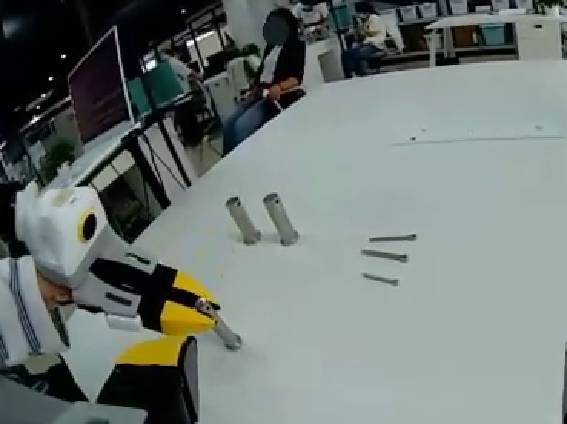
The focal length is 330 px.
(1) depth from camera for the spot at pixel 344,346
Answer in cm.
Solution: 25.4
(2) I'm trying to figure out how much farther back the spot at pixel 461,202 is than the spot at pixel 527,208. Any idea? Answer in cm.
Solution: 5.7
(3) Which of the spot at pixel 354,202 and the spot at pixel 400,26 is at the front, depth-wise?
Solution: spot at pixel 354,202
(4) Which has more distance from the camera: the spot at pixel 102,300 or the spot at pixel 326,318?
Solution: spot at pixel 326,318
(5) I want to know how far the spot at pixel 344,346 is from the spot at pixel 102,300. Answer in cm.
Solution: 20.9
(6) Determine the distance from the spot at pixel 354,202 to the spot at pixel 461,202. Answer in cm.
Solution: 14.3
